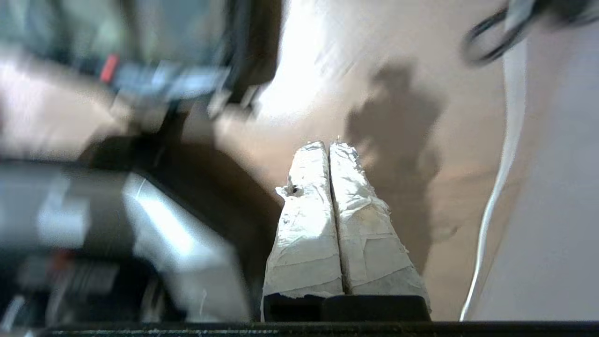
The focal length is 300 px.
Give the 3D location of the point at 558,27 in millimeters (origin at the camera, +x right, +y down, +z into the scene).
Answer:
(417, -232, 486)

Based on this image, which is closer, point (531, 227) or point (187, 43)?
point (187, 43)

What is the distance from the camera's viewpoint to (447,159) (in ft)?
1.904

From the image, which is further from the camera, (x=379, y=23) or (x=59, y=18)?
(x=379, y=23)

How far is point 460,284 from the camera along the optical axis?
0.691m

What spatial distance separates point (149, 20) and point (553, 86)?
25.41 inches

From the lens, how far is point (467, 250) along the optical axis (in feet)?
2.152

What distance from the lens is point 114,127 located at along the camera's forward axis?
1.973 feet

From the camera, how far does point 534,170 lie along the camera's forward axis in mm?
570

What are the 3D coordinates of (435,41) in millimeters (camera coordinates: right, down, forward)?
(227, -219, 507)

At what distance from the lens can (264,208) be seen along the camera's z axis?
0.643m

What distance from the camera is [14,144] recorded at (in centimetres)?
62.8

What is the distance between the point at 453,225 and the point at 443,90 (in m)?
0.285

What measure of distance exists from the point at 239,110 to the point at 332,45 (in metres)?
0.206

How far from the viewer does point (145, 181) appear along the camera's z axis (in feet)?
1.172

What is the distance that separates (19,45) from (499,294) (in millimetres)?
917

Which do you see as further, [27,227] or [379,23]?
[379,23]

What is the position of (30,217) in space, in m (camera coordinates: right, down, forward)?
(-0.345, 0.060, 0.379)

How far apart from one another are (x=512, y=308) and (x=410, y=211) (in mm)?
266

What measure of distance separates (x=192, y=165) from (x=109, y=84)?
0.240 m

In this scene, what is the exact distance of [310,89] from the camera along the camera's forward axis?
1.800 feet
